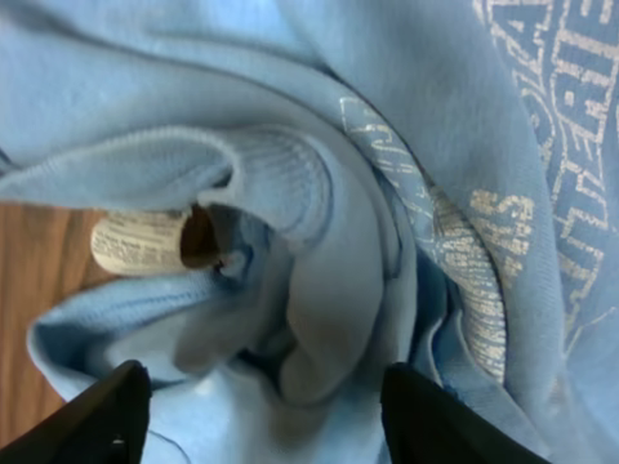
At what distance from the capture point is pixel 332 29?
0.320 ft

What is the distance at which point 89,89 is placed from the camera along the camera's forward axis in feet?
0.346

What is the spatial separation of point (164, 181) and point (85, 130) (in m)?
0.030

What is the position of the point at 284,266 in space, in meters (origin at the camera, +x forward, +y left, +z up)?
(0.106, 0.007, -0.009)

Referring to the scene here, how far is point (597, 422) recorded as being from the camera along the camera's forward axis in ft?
0.421

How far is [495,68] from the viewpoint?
0.095m

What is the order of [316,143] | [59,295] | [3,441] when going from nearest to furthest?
[316,143], [59,295], [3,441]

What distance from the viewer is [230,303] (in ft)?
0.373

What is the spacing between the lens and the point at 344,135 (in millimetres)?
97

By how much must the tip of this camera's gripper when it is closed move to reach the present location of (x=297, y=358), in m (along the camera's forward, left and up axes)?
(0.012, -0.007, 0.002)

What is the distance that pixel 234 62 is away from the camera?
10.0cm

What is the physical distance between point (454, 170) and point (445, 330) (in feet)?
0.126

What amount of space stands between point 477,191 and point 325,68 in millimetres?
44

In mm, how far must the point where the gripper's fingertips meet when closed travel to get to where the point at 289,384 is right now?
14

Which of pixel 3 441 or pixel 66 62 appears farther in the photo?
pixel 3 441

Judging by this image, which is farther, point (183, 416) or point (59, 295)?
point (59, 295)

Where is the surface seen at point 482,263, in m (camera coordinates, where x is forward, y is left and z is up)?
(0.097, -0.038, -0.007)

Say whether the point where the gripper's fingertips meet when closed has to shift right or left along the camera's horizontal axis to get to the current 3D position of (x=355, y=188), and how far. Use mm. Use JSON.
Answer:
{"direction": "right", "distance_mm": 20}

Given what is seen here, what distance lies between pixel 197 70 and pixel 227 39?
1.1 centimetres

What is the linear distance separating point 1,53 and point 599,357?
7.35 inches

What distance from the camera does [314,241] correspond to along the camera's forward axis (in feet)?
0.313

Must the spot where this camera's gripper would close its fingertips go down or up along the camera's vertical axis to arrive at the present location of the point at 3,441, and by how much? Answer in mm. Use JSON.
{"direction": "down", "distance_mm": 55}

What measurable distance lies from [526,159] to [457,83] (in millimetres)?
25

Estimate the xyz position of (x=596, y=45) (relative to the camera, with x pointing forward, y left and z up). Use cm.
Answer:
(10.2, -6.5, 4.3)

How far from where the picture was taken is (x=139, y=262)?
116mm

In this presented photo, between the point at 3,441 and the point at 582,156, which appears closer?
the point at 582,156

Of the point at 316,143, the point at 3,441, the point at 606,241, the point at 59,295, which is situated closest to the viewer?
the point at 316,143
